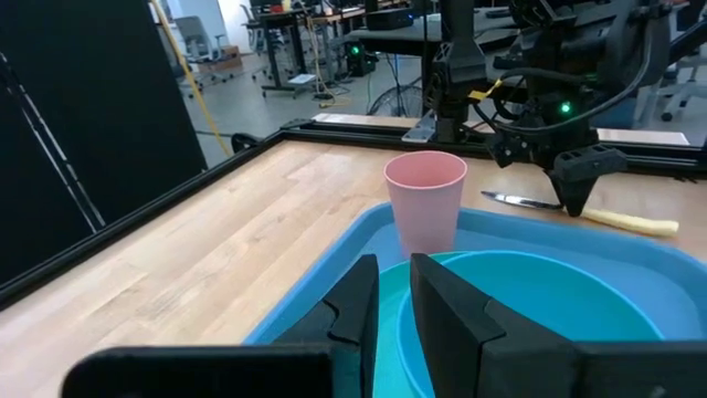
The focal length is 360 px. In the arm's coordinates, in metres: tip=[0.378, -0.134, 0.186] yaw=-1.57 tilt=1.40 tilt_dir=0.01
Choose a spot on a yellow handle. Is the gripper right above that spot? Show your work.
Yellow handle: pixel (661, 228)
Spot straight below the gripper: below the image
Offset right in the image: about 0.317 m
Offset up in the image: about 0.239 m
Image right, in the arm's axes = (cos(yaw), sin(yaw)) = (cos(-1.57), sin(-1.57)) = (0.001, -1.000)
Image up, in the arm's axes = (-sin(yaw), cos(yaw)) = (1.000, 0.001)
Move = offset right * image right + offset up * image up = 0.317 * (0.001, -1.000) + 0.239 * (1.000, 0.001) = (0.239, -0.317) m
New position = tip + move = (0.378, -0.134) + (0.239, -0.317) = (0.617, -0.451) m
Length of the move = sqrt(0.239^2 + (-0.317)^2) = 0.397 m
Lined up (within 0.02 m)? 0.397 >= 0.02, so no
